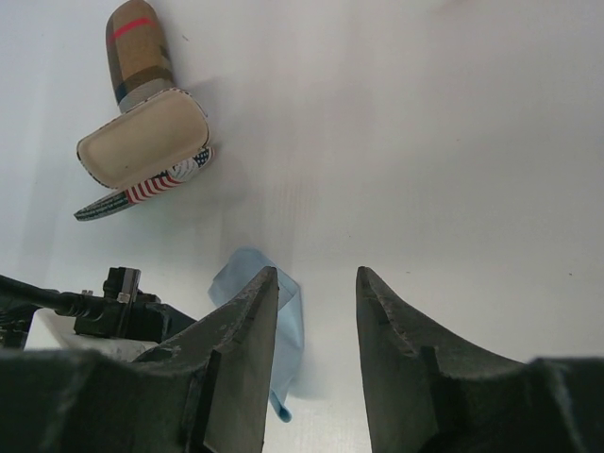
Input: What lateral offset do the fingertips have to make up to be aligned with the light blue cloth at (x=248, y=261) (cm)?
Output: left by 5.7 cm
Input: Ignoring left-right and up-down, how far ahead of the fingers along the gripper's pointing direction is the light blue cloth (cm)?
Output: about 10.9 cm
